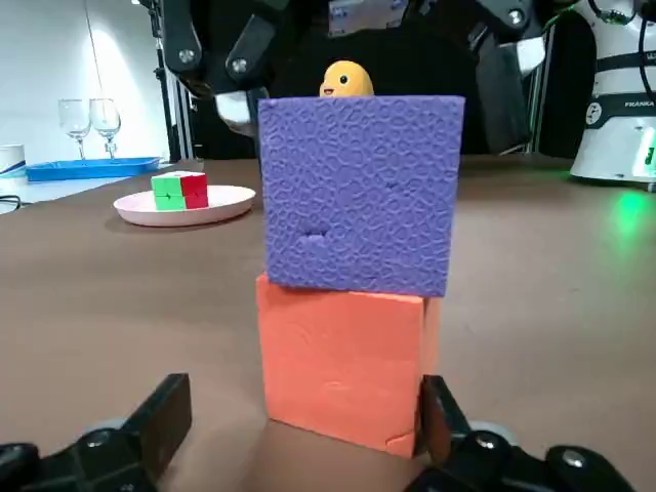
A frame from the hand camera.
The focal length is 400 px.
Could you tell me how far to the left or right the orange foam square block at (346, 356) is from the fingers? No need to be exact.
right 15 mm
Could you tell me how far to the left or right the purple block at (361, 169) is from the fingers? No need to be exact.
right 18 mm
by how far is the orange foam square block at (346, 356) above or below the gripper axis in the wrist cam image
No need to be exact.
up 15 mm
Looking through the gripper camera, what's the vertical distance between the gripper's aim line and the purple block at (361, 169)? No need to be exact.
up 79 mm
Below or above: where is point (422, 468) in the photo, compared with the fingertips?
below
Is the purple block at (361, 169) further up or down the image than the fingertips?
up
